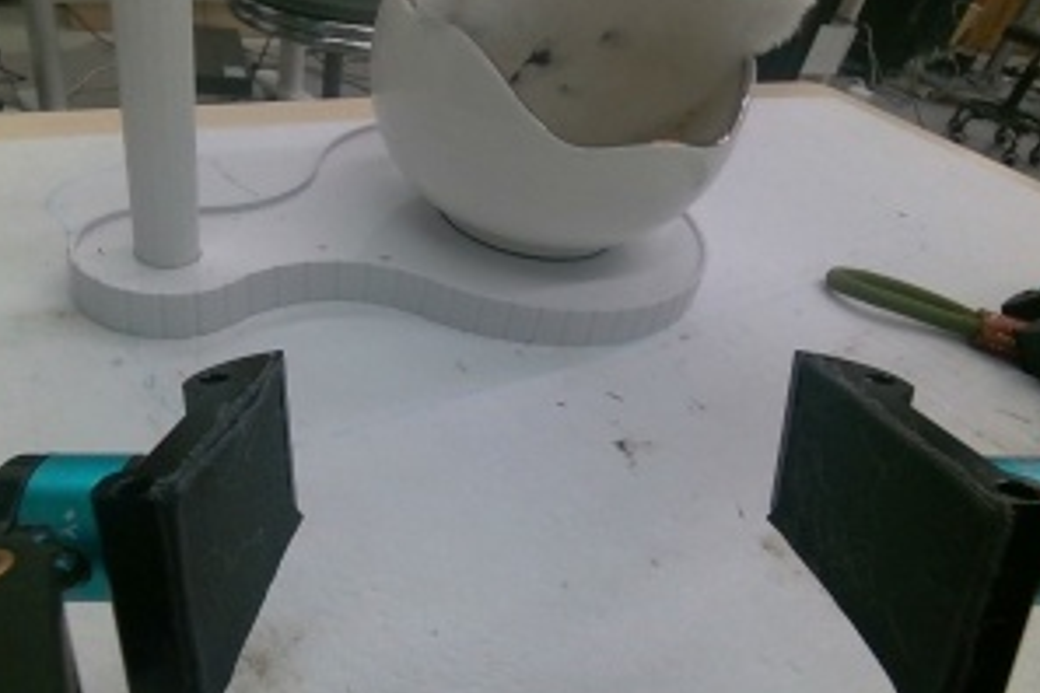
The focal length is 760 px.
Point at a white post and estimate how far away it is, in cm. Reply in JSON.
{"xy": [162, 159], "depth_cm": 22.2}
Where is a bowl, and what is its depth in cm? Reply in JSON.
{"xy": [555, 197], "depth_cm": 24.8}
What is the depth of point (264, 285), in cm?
25.2
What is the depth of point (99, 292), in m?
0.230
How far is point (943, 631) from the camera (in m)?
0.075
